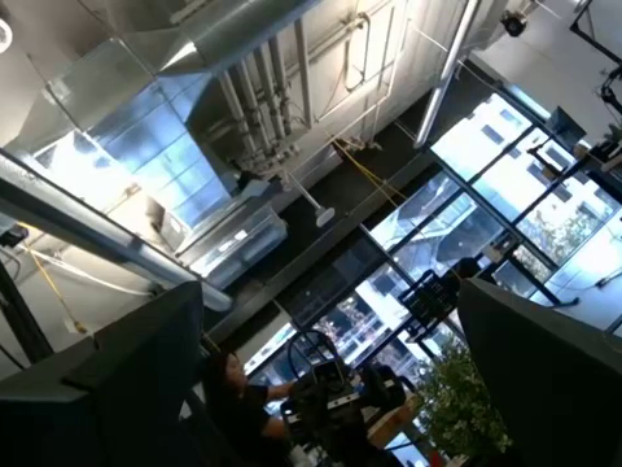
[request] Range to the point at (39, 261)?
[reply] 2467 mm.
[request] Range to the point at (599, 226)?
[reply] 3422 mm.
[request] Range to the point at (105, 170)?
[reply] 2239 mm.
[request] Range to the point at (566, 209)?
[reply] 3507 mm.
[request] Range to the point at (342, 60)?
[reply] 2893 mm.
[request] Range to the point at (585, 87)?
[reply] 3426 mm.
